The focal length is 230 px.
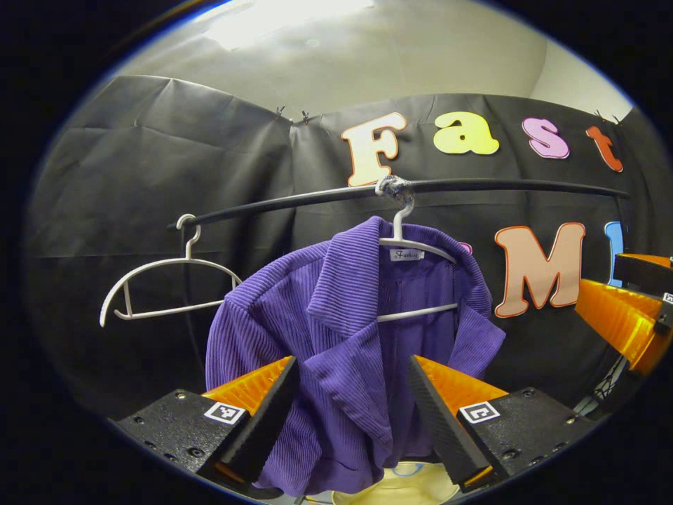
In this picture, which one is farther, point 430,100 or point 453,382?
point 430,100

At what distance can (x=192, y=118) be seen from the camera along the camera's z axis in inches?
18.50

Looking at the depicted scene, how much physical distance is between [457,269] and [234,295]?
25.0 centimetres

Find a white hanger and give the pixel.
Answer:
(398,243)

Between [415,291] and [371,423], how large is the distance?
17.1 cm

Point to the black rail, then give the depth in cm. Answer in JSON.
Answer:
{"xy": [510, 186], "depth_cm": 20.8}

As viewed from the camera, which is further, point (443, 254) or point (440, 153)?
point (440, 153)

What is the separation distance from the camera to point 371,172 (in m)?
0.720

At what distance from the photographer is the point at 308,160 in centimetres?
87.3

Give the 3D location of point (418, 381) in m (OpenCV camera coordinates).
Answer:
(0.047, 0.087, 0.106)

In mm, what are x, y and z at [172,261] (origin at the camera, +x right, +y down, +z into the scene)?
(-269, 15, 296)

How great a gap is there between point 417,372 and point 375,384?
0.209 ft

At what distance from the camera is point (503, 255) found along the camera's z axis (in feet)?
1.570

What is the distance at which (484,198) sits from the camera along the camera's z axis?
521mm

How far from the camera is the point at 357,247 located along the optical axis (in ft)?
0.618

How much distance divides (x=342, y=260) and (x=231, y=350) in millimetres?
121

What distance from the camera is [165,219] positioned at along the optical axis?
42.1 centimetres

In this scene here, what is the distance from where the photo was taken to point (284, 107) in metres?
0.913
